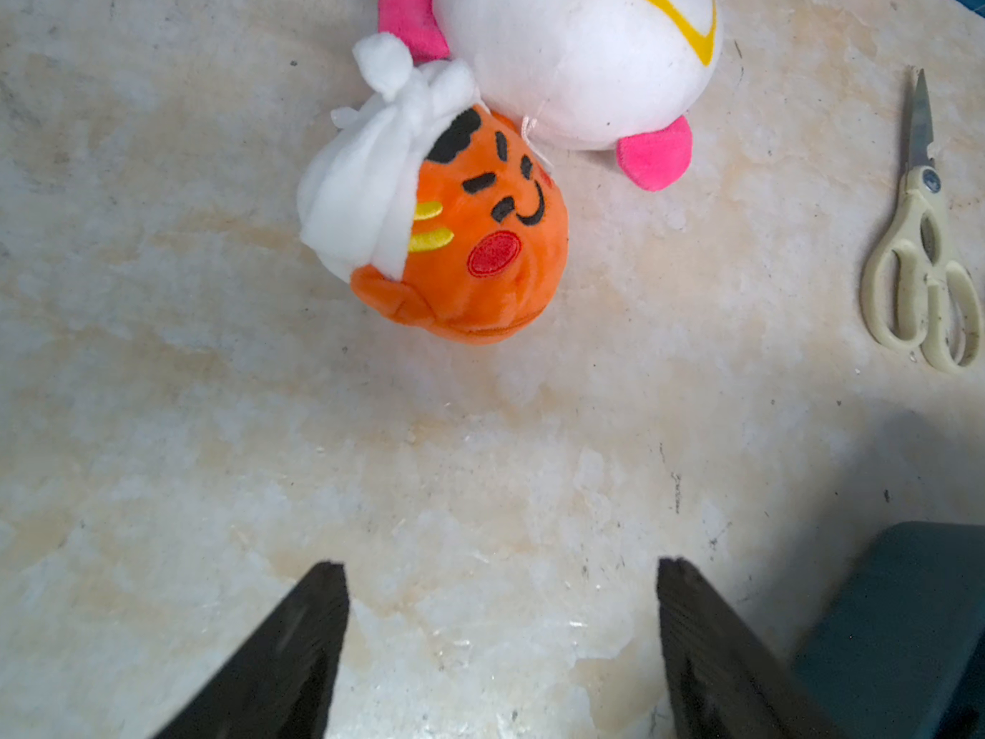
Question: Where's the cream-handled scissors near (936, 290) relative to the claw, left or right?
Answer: right

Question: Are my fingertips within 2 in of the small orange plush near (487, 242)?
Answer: no

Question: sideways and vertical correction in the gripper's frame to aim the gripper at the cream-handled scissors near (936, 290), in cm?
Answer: right: 25.3 cm, down: 2.9 cm

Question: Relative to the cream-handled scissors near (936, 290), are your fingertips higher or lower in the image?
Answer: lower

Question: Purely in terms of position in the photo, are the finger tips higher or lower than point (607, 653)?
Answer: higher

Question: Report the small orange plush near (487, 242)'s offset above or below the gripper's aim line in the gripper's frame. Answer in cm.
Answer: up: 3.7 cm

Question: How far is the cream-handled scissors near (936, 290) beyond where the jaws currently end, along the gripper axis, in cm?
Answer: 19.7 cm

